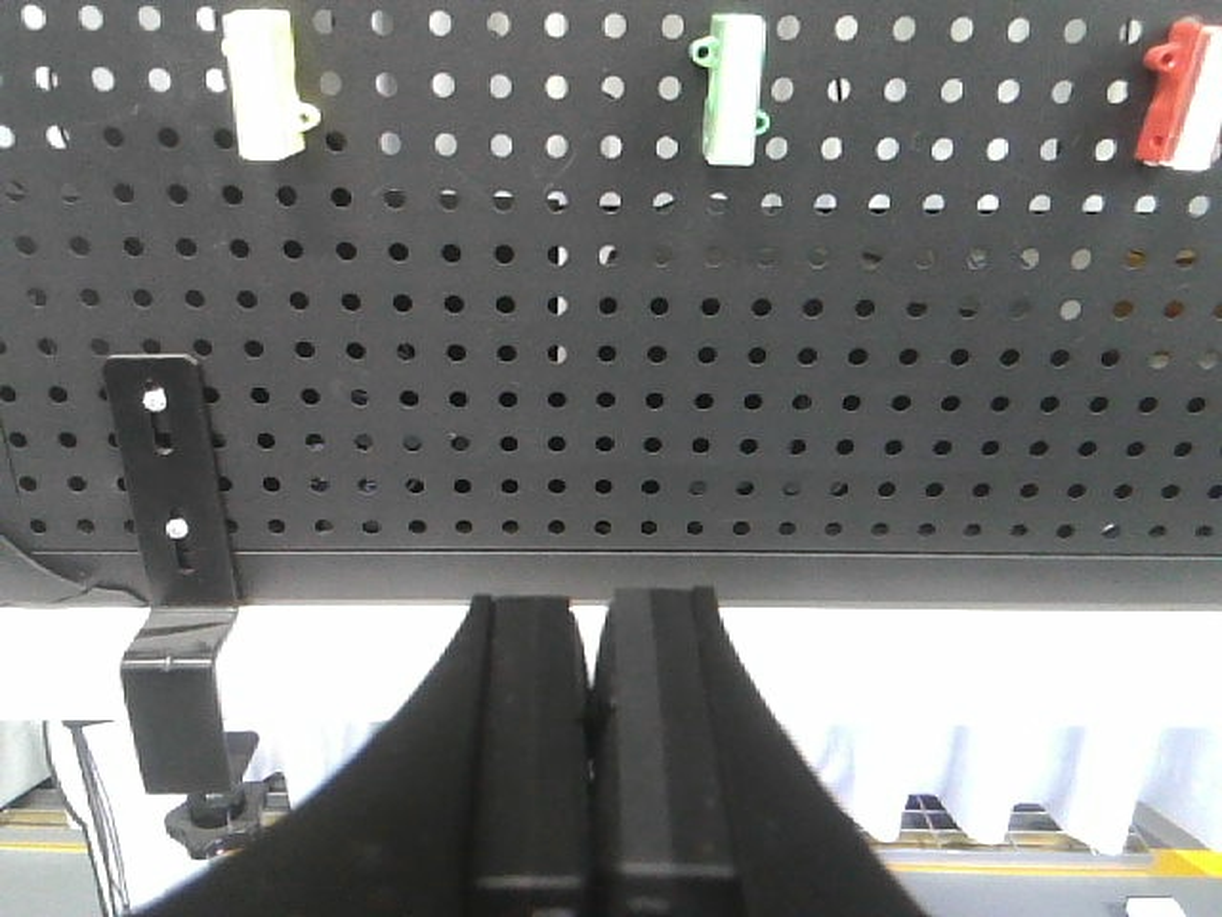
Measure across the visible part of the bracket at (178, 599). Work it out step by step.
Real size ≈ 14.9 cm
Edges: (163, 355), (190, 792)
Apparent size = √((190 - 163)² + (792 - 355)²) = 438 px
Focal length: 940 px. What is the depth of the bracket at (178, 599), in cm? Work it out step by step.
Distance from the camera = focal length × real size / apparent size = 940 × 14.9 / 438 = 32.0 cm
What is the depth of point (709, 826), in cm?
7.2
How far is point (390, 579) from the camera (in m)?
0.33
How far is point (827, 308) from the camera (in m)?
0.29
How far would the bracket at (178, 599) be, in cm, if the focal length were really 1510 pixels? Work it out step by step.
Distance from the camera = focal length × real size / apparent size = 1510 × 14.9 / 438 = 51.4 cm
